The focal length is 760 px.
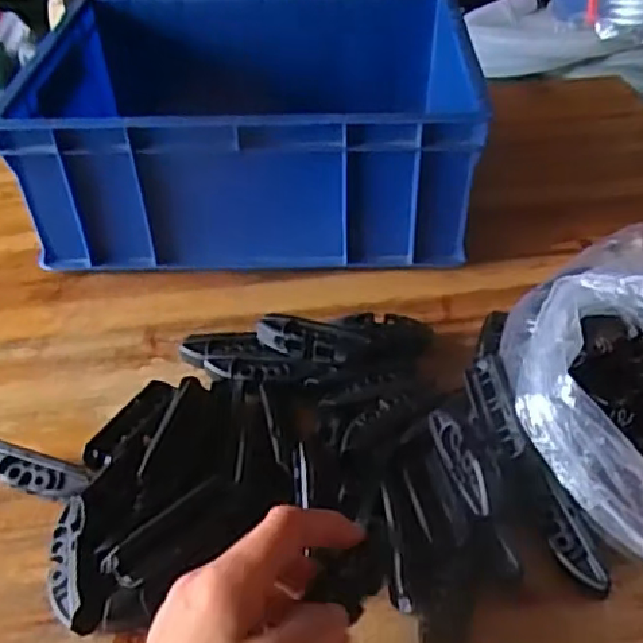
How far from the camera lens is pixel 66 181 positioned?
1.746 feet

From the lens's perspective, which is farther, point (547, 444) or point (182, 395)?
point (182, 395)

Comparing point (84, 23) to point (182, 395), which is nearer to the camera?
point (182, 395)

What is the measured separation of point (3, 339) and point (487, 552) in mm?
358

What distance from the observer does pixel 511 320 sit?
0.48m

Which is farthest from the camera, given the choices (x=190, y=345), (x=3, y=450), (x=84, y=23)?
(x=84, y=23)

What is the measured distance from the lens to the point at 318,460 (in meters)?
0.40

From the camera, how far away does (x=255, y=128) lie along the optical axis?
0.50 m

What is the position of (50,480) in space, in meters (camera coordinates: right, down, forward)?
(-0.149, 0.088, 0.420)

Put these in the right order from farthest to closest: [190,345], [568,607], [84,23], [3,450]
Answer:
[84,23] → [190,345] → [3,450] → [568,607]

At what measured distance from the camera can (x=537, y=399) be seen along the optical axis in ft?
1.27

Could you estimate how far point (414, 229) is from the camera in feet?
1.85

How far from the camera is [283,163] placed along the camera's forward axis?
522 mm

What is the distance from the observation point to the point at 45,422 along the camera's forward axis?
1.549 feet

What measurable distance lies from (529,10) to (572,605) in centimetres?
116.9

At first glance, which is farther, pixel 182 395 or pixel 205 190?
pixel 205 190

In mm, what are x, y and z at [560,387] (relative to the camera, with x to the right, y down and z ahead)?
(116, 32, 372)

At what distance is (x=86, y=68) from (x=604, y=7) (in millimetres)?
783

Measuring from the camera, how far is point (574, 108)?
2.682 ft

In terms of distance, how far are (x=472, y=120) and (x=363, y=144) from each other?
7.4cm

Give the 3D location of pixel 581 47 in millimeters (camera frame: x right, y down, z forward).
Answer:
(375, -395, 1100)

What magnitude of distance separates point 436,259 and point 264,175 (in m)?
0.15

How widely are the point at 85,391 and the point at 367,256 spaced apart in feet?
0.75
